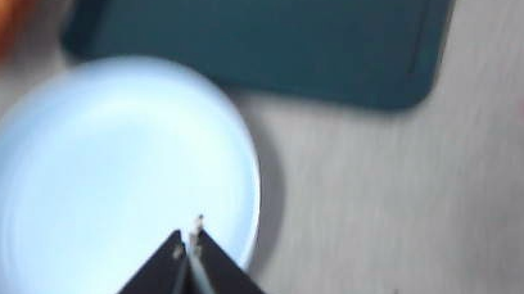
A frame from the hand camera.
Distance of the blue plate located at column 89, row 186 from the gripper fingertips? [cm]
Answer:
27.7cm
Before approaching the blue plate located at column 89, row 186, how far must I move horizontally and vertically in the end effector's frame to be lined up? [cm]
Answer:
6.8cm to the left, then 10.4cm down
